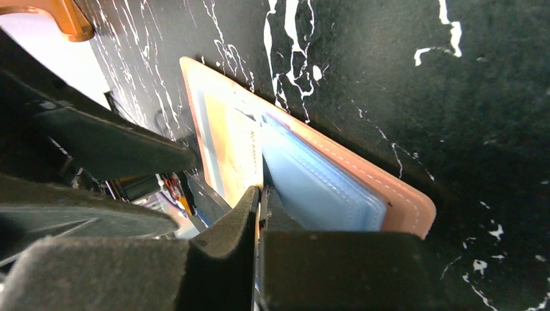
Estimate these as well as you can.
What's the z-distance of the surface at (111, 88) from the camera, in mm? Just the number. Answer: 547
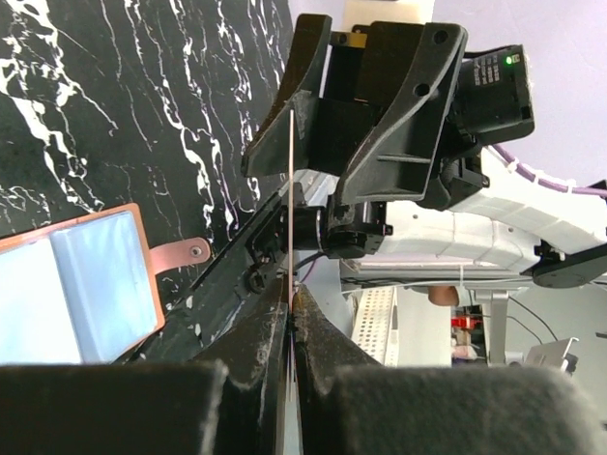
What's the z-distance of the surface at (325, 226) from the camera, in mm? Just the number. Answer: 543
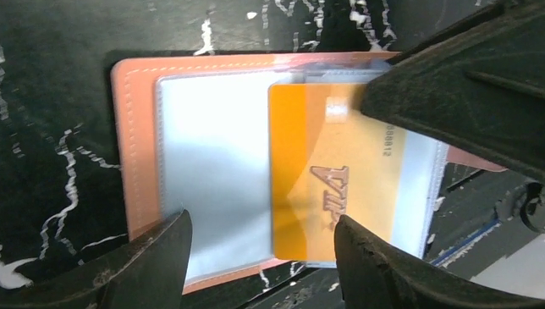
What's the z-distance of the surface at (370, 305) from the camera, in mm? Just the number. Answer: 94
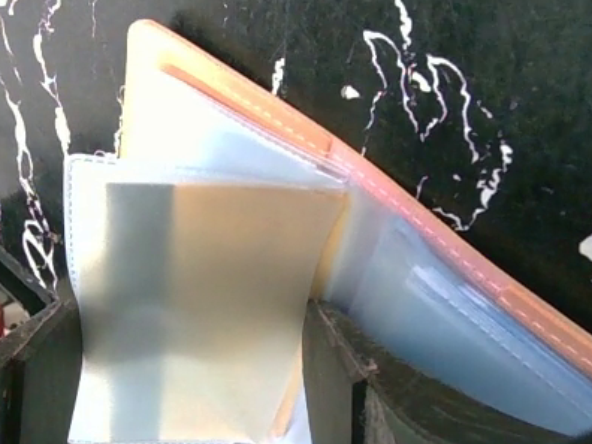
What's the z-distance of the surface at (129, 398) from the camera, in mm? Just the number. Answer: 152
